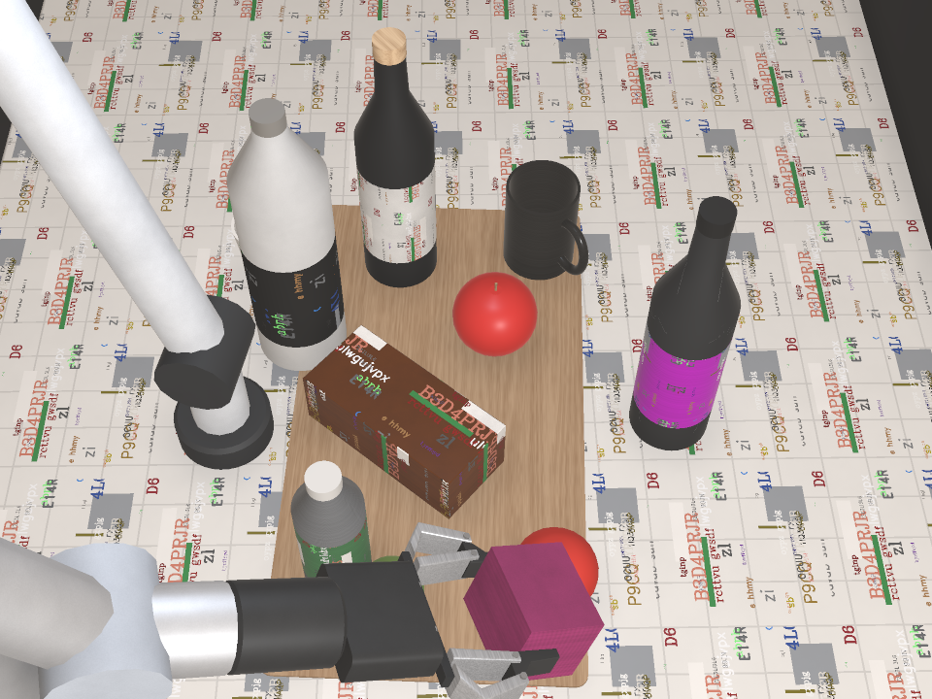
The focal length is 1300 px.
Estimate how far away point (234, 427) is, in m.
1.21
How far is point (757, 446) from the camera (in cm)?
125.1
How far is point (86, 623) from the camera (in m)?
0.68
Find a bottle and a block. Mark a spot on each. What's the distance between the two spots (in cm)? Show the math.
Bottle: pixel (396, 172), depth ≈ 121.7 cm
Block: pixel (533, 604), depth ≈ 81.7 cm
Offset across the image ≈ 34.2 cm
Depth offset = 121.7 − 81.7 = 40.0 cm
Total distance = √(offset across the image² + depth offset²) = √(34.2² + 40.0²) = 52.6 cm
